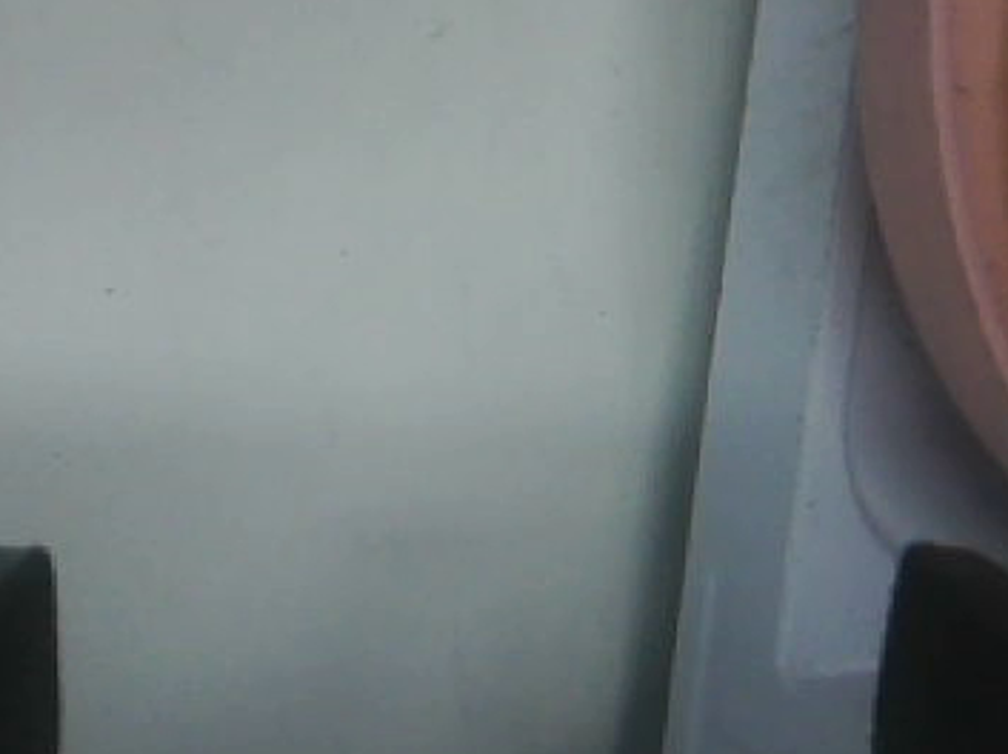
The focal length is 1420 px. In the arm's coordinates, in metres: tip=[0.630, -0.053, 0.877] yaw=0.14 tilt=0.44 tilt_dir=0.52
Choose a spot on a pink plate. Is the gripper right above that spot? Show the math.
Pink plate: at (955, 135)
Where the gripper would land: (144, 317)
Error right in the image ≈ 0.102 m
Error up in the image ≈ 0.034 m
Image right, in the arm's axes = (cos(yaw), sin(yaw)) = (cos(0.14), sin(0.14)) = (0.990, 0.140)
Image up, in the arm's axes = (-sin(yaw), cos(yaw)) = (-0.140, 0.990)
Move = error right × image right + error up × image up = 0.102 × (0.990, 0.140) + 0.034 × (-0.140, 0.990) = (0.096, 0.048) m
Goal = tip + move = (0.630, -0.053) + (0.096, 0.048) = (0.726, -0.005) m
Length of the move = √(0.096² + 0.048²) = 0.107 m
Lined up (within 0.02 m)? 0.107 ≥ 0.02, so no
